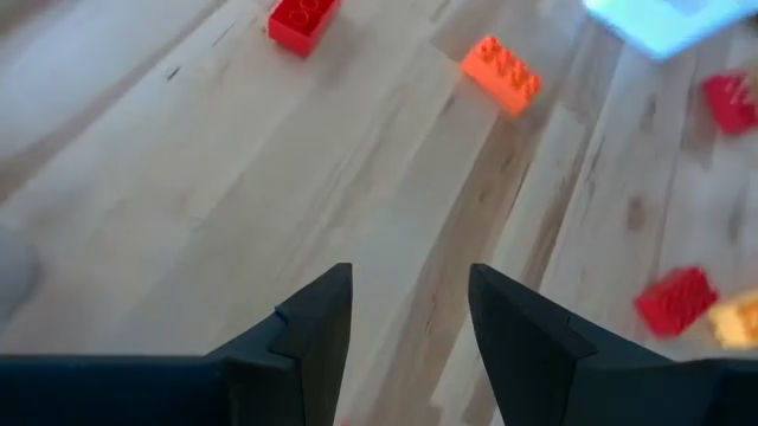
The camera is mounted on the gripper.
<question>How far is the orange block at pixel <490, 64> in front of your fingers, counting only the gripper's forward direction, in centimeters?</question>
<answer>24.1 cm</answer>
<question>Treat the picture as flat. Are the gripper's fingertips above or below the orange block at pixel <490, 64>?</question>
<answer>below</answer>
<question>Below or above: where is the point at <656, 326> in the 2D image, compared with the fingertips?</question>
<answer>below</answer>
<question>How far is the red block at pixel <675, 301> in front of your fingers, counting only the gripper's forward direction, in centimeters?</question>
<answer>16.1 cm</answer>
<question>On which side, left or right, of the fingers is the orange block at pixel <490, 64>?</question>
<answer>right</answer>
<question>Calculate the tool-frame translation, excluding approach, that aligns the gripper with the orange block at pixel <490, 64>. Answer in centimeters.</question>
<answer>right 7.8 cm and up 6.6 cm</answer>
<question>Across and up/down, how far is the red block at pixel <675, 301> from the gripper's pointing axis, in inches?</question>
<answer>right 8.6 in and down 4.3 in</answer>
